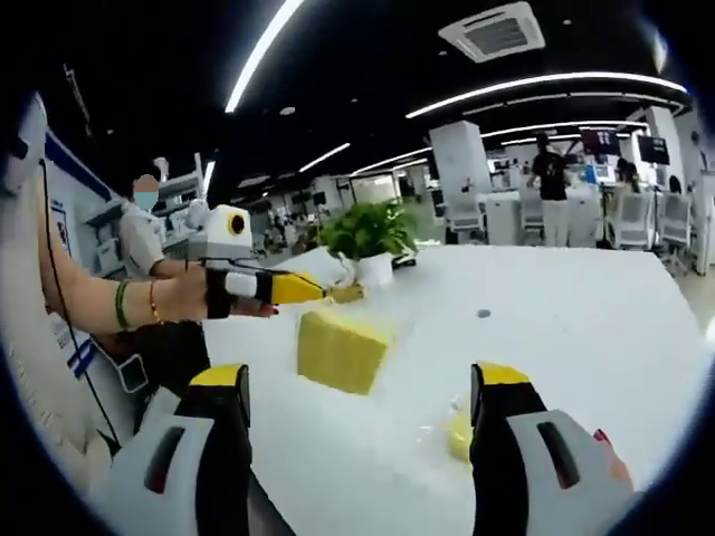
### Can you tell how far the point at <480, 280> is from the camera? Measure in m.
Approx. 0.710 metres

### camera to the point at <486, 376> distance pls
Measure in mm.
Approx. 83 millimetres

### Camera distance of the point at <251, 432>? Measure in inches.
Approx. 12.9 inches

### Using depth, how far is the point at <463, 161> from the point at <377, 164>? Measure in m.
Approx. 2.054 metres

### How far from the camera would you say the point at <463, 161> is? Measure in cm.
Approx. 456.6 centimetres

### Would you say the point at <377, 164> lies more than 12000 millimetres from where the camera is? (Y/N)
N

